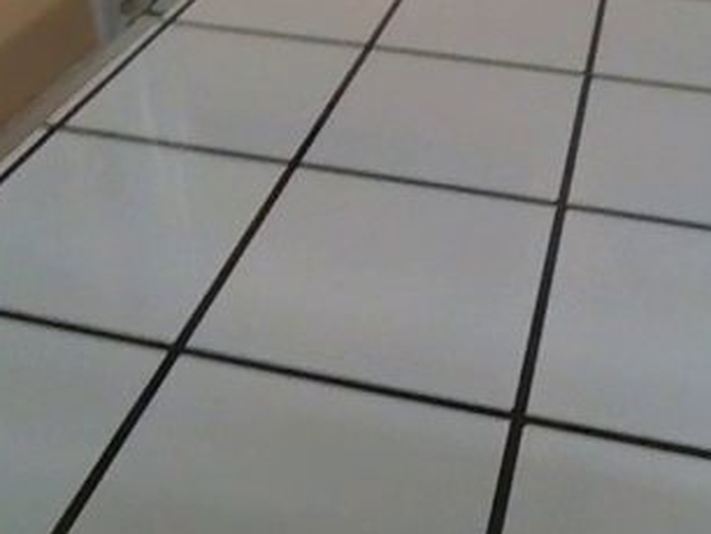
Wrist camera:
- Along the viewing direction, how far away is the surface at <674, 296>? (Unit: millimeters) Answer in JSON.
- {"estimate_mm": 286}
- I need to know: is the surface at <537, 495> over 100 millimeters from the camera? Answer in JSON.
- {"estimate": true}
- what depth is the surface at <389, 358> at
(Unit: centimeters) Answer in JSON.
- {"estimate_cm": 26.8}
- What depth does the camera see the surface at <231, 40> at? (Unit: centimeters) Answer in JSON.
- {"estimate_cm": 42.8}
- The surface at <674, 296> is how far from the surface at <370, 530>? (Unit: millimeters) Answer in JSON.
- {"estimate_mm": 127}
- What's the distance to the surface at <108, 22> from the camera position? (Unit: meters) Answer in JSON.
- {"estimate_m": 0.491}
